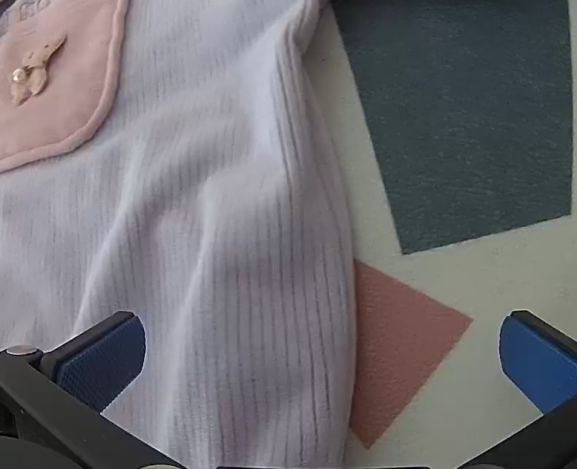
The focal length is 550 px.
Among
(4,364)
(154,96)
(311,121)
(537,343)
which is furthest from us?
(154,96)

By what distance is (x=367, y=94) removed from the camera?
21.8 centimetres

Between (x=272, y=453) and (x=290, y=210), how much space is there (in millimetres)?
77

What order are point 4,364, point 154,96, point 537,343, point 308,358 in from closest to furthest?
1. point 4,364
2. point 537,343
3. point 308,358
4. point 154,96

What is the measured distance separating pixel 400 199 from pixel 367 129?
1.30 inches

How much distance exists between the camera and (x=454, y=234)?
0.186 metres

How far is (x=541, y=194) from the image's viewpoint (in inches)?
7.07

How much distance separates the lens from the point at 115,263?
0.206 meters

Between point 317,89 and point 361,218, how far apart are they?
62mm

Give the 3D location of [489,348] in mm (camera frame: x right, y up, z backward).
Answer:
(64, -38, -169)

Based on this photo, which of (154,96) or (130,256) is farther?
(154,96)

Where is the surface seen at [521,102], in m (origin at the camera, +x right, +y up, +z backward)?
(0.088, 0.049, -0.194)

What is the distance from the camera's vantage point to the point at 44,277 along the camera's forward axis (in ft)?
0.735

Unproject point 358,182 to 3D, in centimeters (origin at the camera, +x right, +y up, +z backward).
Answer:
(2.6, 1.9, -20.6)

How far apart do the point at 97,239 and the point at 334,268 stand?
100 mm

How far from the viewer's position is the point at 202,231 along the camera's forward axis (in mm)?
195

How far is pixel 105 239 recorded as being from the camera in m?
0.212

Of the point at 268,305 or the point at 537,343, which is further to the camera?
the point at 268,305

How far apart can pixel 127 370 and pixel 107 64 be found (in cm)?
18.5

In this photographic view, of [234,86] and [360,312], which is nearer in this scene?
[360,312]

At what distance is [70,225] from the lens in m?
0.228

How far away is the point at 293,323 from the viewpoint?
174 mm

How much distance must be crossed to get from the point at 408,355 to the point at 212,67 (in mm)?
146
